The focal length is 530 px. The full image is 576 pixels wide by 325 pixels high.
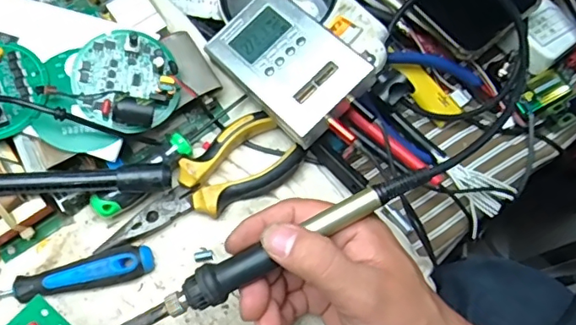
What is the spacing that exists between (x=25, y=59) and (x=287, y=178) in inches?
7.79

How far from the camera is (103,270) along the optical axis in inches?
13.25

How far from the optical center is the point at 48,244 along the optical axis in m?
0.354

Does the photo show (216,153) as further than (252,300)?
Yes

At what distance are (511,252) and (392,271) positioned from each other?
83.8cm

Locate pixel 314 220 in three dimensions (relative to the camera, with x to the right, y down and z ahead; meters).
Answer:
(0.015, 0.033, 0.296)

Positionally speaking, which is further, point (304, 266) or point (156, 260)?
point (156, 260)

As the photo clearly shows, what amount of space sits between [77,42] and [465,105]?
0.301 metres

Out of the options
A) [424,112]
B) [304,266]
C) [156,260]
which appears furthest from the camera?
[424,112]

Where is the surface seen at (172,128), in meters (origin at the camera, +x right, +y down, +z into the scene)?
(-0.086, -0.026, 0.388)

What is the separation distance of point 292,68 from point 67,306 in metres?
0.222

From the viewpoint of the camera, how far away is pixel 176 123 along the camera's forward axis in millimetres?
389

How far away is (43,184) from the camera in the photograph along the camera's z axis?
323 millimetres

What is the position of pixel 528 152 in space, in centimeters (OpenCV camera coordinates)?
(18.1, -0.7, 41.6)

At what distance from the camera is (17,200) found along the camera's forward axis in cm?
33.3

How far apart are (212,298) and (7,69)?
21.2 centimetres

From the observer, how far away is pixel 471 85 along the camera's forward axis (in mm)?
419

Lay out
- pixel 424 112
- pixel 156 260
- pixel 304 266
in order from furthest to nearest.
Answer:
1. pixel 424 112
2. pixel 156 260
3. pixel 304 266

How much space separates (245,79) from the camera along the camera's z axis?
36.3 centimetres

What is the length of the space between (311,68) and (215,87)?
70mm

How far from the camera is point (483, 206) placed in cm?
40.0

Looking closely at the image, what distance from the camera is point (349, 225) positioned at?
29.2 cm
